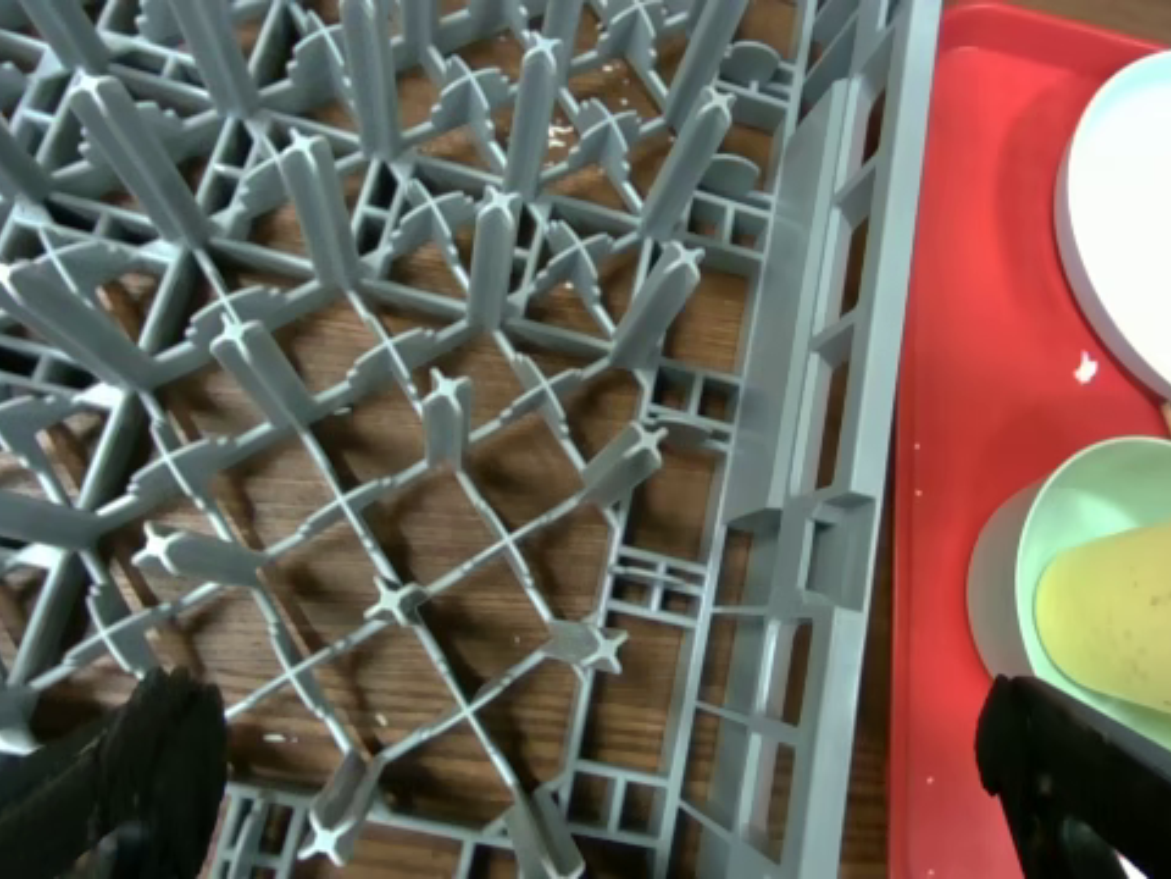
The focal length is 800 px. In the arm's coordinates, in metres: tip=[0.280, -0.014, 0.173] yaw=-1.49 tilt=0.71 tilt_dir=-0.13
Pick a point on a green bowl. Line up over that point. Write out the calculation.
Green bowl: pixel (1135, 484)
Going straight down, the gripper lands at: (512, 666)
Error right in the picture ~ 0.233 m
Error up in the picture ~ 0.068 m
Picture right, in the arm's axes = (cos(yaw), sin(yaw)) = (cos(-1.49), sin(-1.49)) = (0.081, -0.997)
Picture up, in the arm's axes = (-sin(yaw), cos(yaw)) = (0.997, 0.081)
Move = error right * picture right + error up * picture up = 0.233 * (0.081, -0.997) + 0.068 * (0.997, 0.081) = (0.087, -0.227) m
Target = tip + move = (0.280, -0.014) + (0.087, -0.227) = (0.367, -0.241) m
Length of the move = sqrt(0.087**2 + (-0.227)**2) = 0.243 m
Lined up before moving (within 0.02 m)? 0.243 >= 0.02, so no
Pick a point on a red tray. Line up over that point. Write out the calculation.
Red tray: pixel (1001, 411)
Going straight down, the gripper lands at: (512, 666)
Error right in the picture ~ 0.200 m
Error up in the picture ~ 0.103 m
Picture right, in the arm's axes = (cos(yaw), sin(yaw)) = (cos(-1.49), sin(-1.49)) = (0.081, -0.997)
Picture up, in the arm's axes = (-sin(yaw), cos(yaw)) = (0.997, 0.081)
Move = error right * picture right + error up * picture up = 0.200 * (0.081, -0.997) + 0.103 * (0.997, 0.081) = (0.119, -0.191) m
Target = tip + move = (0.280, -0.014) + (0.119, -0.191) = (0.399, -0.205) m
Length of the move = sqrt(0.119**2 + (-0.191)**2) = 0.225 m
Lined up before moving (within 0.02 m)? 0.225 >= 0.02, so no
